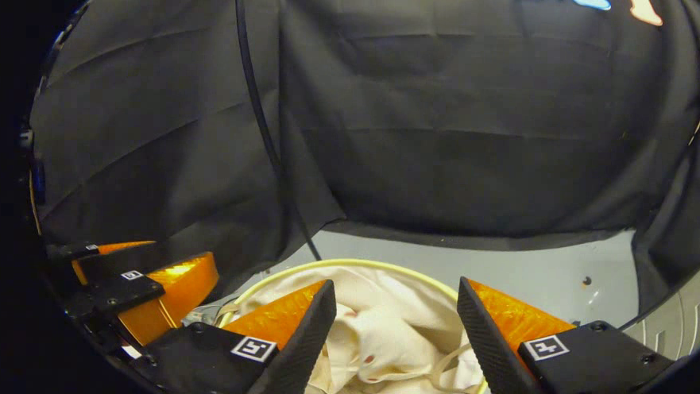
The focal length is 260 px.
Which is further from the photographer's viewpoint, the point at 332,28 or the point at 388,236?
the point at 388,236

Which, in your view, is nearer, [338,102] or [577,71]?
[577,71]

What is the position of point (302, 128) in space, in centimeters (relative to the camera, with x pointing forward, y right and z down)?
(93.9, -19.1, -29.4)

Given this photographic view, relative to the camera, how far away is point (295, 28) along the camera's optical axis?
2.353 feet

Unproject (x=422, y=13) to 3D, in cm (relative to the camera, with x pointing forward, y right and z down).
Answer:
(54.8, 18.5, -61.9)

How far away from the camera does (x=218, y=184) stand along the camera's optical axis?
785 millimetres

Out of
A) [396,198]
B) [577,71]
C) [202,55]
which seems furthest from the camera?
[396,198]

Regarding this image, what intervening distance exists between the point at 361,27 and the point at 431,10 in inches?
9.06

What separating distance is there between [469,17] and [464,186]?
63.3cm

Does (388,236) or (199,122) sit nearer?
(199,122)

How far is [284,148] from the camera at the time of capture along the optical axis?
950mm

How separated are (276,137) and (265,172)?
15.4 cm

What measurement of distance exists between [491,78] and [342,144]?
0.569 m

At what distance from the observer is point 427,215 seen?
3.084 ft

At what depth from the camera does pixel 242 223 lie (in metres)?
0.895

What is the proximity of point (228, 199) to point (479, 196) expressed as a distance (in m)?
0.880

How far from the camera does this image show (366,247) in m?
1.015

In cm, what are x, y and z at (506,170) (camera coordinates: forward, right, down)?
(71.2, 50.6, -9.3)

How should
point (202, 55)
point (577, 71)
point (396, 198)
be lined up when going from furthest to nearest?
point (396, 198) > point (202, 55) > point (577, 71)

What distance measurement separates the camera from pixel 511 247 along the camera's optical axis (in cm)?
80.8

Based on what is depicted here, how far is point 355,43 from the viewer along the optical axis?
68.2 cm

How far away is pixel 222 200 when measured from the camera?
814mm

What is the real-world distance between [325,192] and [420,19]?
2.830 feet
